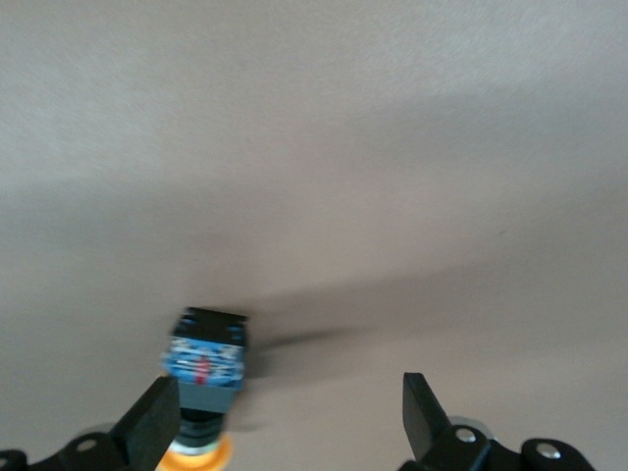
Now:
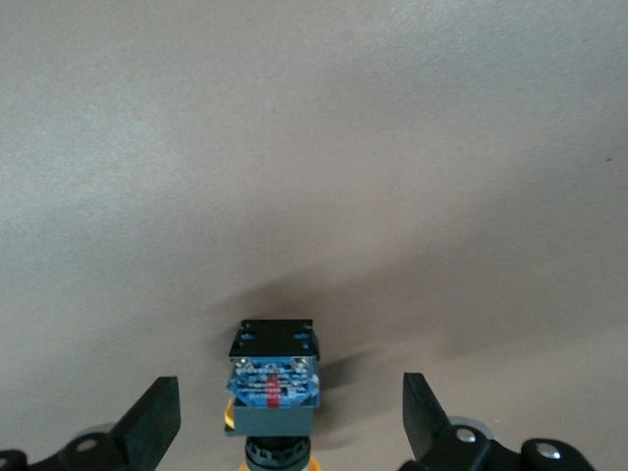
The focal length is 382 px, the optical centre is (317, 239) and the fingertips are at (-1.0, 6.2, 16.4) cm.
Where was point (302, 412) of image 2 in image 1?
[224, 392]
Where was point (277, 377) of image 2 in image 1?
[208, 359]
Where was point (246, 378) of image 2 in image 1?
[180, 356]
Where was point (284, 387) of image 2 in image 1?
[212, 368]
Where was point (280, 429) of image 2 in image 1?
[201, 404]
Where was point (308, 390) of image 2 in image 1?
[233, 374]
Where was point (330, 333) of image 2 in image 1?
[262, 330]
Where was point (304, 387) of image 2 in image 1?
[230, 371]
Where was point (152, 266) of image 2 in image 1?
[115, 246]
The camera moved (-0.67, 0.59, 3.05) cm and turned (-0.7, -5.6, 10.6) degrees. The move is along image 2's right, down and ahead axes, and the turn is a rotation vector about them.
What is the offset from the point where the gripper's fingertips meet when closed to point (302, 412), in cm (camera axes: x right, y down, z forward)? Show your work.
Same point in image 1: (224, 392)
Lens distortion: small
With the camera's turn undone = (224, 392) rotated by (0.7, 5.6, -10.6) degrees = (291, 395)
Disparity in y = 395 − 412 = -17 px
Pixels from centre = 395 − 239 = 156 px
Depth = (focal length × move down − pixels from centre × move ahead) ÷ disparity = (382 × 0.59 − 156 × 3.05) ÷ (-17) = (225.38 − 475.8) ÷ (-17) = -250.42 ÷ (-17) = 14.7 cm
Right of the camera = (x − centre x) × depth ÷ focal length = (302 − 317) × 14.7 ÷ 382 = -0.6 cm
Down from the camera = (y − centre y) × depth ÷ focal length = (412 − 239) × 14.7 ÷ 382 = 6.7 cm
From the fingertips = (right, down, depth) − fingertips = (-0.6, 6.7, 14.7) − (-1.0, 6.2, 16.4) = (0.4, 0.5, -1.7) cm
Between the fingers? yes
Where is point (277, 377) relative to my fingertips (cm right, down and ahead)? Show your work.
Same point in image 1: (208, 359)
Lens distortion: small
With the camera's turn undone = (208, 359) rotated by (0.7, 5.6, -10.6) degrees = (270, 366)
Disparity in y = 366 − 377 = -11 px
Pixels from centre = 366 − 239 = 127 px
Depth = (focal length × move down − pixels from centre × move ahead) ÷ disparity = (382 × 0.59 − 127 × 3.05) ÷ (-11) = (225.38 − 387.35) ÷ (-11) = -161.97 ÷ (-11) = 14.7 cm
Right of the camera = (x − centre x) × depth ÷ focal length = (277 − 317) × 14.7 ÷ 382 = -1.5 cm
Down from the camera = (y − centre y) × depth ÷ focal length = (377 − 239) × 14.7 ÷ 382 = 5.3 cm
From the fingertips = (right, down, depth) − fingertips = (-1.5, 5.3, 14.7) − (-1.0, 6.2, 16.4) = (-0.5, -0.9, -1.7) cm
Between the fingers? maybe
